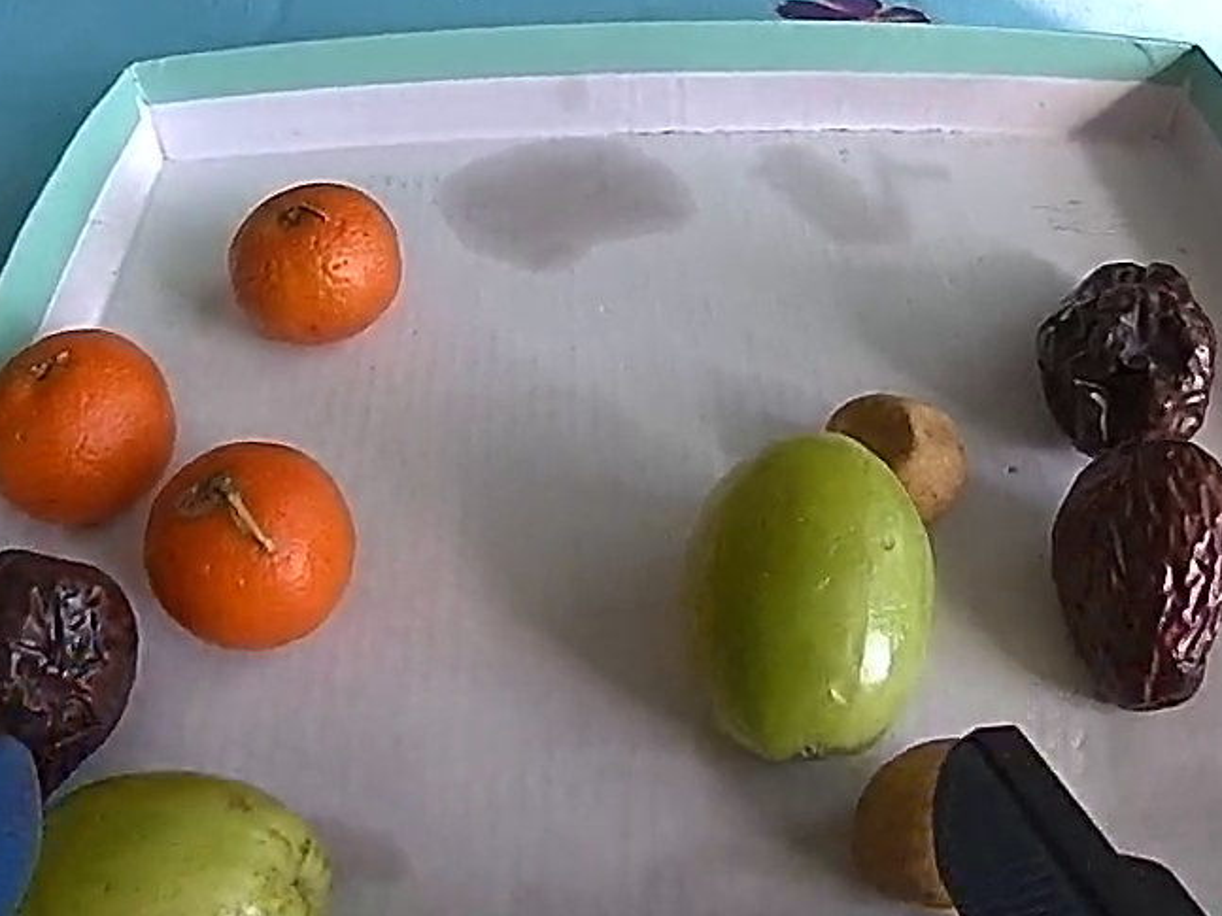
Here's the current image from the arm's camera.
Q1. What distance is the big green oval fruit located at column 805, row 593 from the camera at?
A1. In this image, the depth of the big green oval fruit located at column 805, row 593 is roughly 15.9 cm.

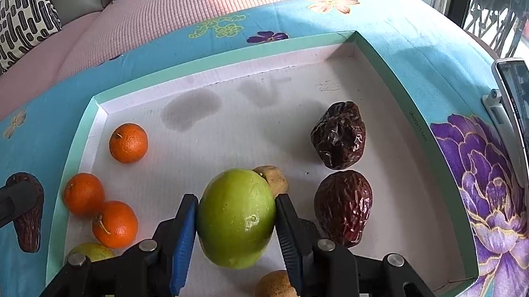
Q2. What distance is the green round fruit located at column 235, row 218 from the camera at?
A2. In this image, the depth of the green round fruit located at column 235, row 218 is roughly 10.0 cm.

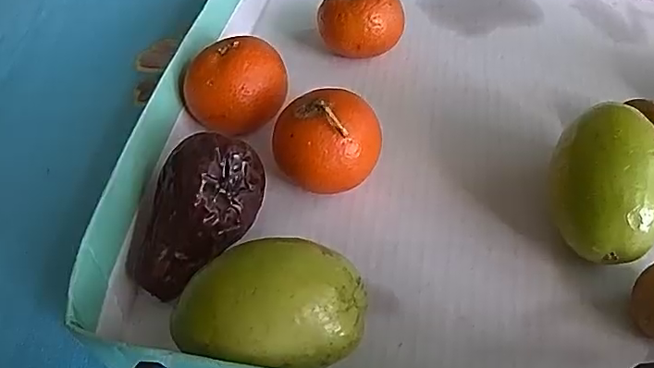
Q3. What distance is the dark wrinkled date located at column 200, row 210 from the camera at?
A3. In this image, the depth of the dark wrinkled date located at column 200, row 210 is roughly 16.6 cm.

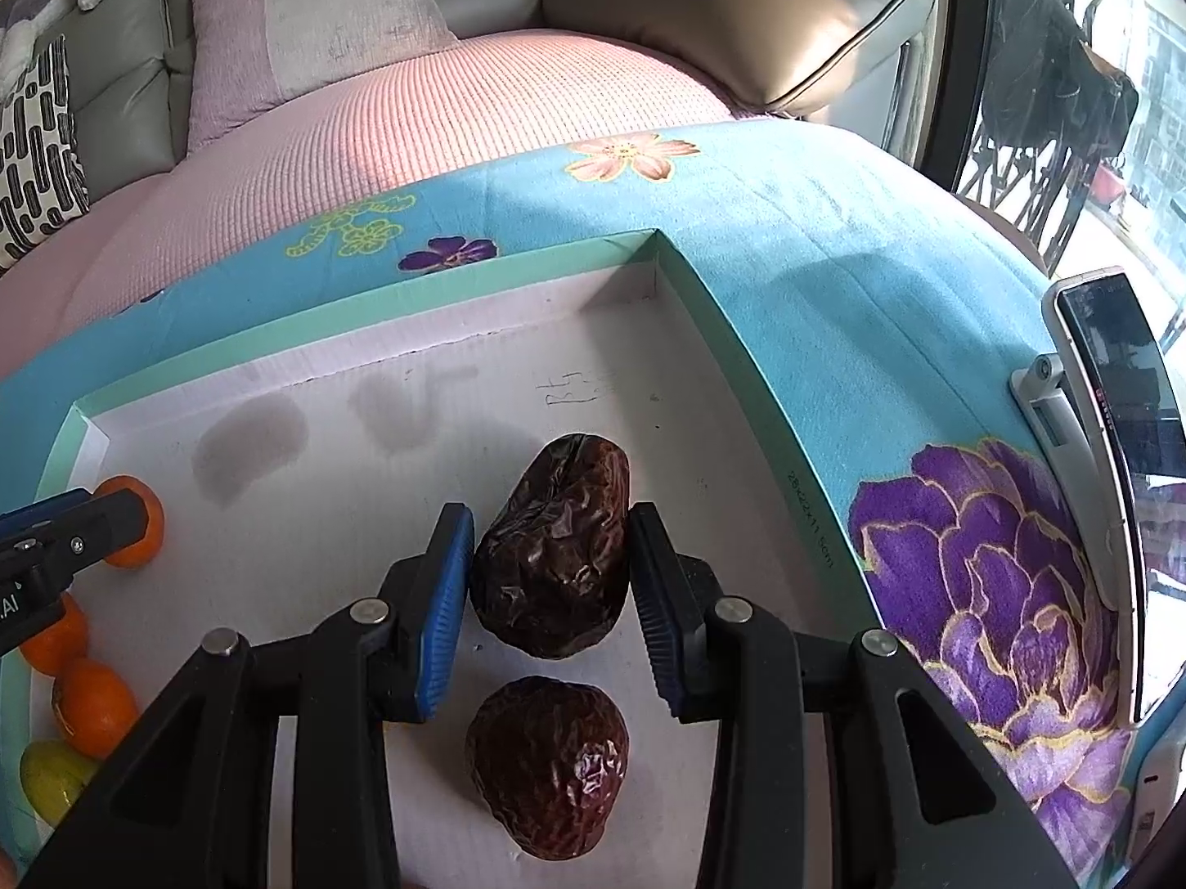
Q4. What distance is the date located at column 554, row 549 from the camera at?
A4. In this image, the depth of the date located at column 554, row 549 is roughly 10.1 cm.

